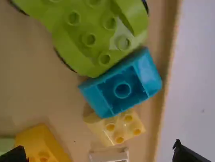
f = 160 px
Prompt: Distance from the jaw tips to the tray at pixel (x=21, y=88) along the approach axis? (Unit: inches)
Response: 2.2

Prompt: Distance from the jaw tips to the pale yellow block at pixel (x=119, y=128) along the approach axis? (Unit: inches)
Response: 1.5

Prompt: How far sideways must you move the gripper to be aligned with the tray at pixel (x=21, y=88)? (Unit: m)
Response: left by 0.069

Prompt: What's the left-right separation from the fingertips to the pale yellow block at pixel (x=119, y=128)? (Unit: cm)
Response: right by 1.7

